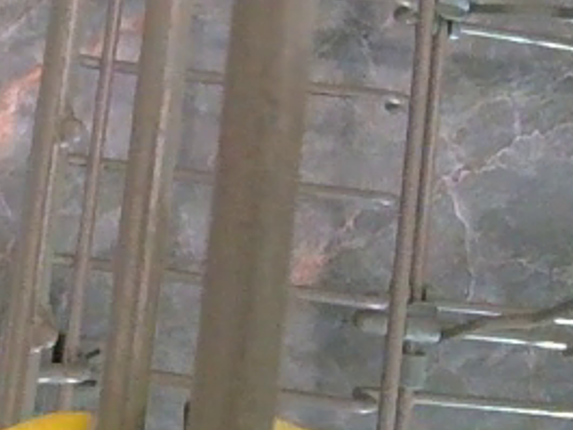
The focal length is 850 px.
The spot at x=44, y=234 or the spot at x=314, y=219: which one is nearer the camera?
The spot at x=44, y=234 is nearer.

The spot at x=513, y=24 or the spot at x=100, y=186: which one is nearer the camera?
The spot at x=100, y=186 is nearer.

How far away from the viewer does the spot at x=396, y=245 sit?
Maybe 30.4 cm.

